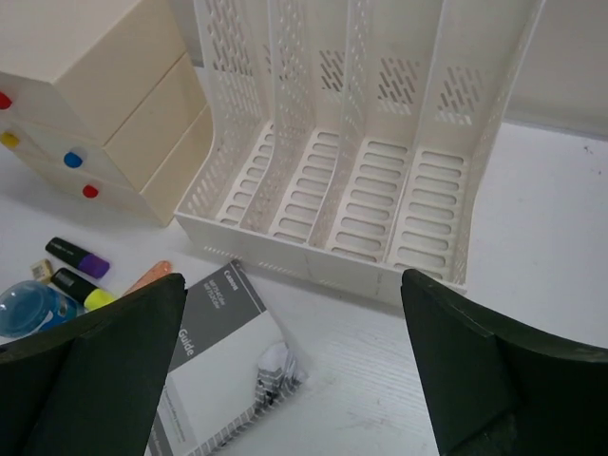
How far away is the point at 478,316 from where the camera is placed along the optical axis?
0.313 feet

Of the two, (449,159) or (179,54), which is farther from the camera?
(449,159)

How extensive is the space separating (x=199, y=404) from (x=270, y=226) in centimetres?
22.8

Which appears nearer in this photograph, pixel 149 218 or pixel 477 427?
pixel 477 427

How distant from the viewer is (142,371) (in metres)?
0.112

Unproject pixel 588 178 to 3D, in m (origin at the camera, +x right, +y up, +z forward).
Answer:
(0.386, 0.072, 0.507)

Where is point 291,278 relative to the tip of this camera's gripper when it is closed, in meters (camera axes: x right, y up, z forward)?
(-0.013, -0.040, 0.318)

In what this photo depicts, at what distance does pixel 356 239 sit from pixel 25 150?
1.498 feet

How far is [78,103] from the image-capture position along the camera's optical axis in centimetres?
34.7

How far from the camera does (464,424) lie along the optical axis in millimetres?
93

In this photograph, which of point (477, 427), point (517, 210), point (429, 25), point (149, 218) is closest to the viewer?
point (477, 427)

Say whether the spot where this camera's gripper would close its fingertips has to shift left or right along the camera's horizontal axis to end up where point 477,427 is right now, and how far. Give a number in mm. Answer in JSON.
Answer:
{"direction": "right", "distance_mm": 45}

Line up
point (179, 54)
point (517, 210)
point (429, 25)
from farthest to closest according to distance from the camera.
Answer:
point (517, 210) > point (179, 54) > point (429, 25)

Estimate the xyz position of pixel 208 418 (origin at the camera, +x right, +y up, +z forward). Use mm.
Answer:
(-99, -191, 380)

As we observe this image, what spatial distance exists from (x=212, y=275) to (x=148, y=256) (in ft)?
0.332

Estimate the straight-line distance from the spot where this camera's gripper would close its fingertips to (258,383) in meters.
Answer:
0.262

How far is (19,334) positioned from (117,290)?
112mm

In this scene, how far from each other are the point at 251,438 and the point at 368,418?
0.396ft

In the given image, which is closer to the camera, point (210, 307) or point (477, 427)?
point (477, 427)

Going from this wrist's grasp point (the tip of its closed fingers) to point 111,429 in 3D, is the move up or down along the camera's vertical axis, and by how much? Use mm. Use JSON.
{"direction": "down", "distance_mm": 31}

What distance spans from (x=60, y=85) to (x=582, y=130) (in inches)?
26.29

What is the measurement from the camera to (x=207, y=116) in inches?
21.11

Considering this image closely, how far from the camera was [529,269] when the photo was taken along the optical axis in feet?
1.466

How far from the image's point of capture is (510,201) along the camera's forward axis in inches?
19.62

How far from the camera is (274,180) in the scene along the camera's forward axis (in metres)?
0.491

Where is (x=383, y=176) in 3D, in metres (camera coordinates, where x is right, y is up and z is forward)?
(0.110, 0.077, 0.533)

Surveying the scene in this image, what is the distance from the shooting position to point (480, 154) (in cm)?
44.7
